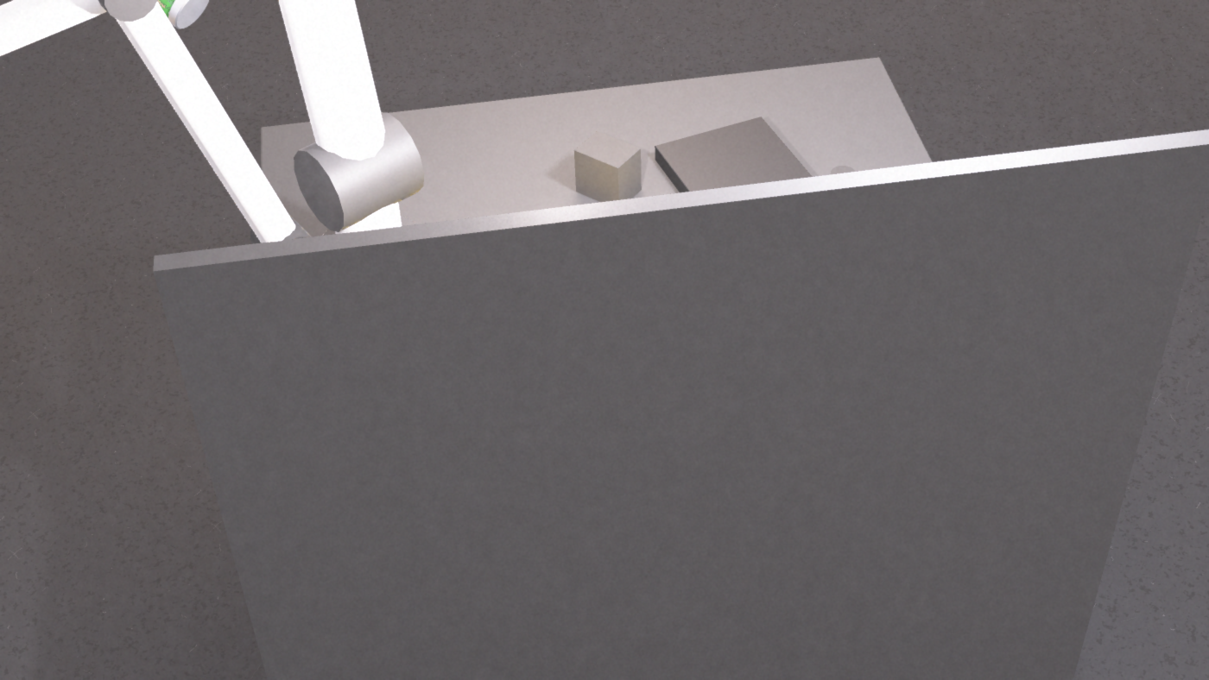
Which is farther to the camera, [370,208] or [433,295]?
[370,208]

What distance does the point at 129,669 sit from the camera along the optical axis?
95.89 inches

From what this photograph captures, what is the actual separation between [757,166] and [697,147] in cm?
8.9

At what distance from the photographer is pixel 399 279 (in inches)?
54.97

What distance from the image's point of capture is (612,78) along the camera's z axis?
3.521 meters

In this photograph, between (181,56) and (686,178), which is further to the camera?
(686,178)

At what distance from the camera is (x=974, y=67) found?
11.522 ft

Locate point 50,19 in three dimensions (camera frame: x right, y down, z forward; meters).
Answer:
(-0.532, -0.308, 1.595)

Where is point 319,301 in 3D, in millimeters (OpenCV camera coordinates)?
(-240, -32, 1399)

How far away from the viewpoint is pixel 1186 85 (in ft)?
11.300

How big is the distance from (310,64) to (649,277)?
625mm

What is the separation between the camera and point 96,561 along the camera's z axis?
2.588m

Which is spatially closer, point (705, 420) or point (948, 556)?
point (705, 420)

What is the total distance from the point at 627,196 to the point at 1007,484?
0.689 metres

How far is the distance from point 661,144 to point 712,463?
0.723 meters

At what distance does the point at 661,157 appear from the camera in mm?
2213

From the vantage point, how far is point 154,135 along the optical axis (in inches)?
134.40

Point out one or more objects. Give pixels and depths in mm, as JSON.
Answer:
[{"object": "box", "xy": [607, 168], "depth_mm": 2133}]
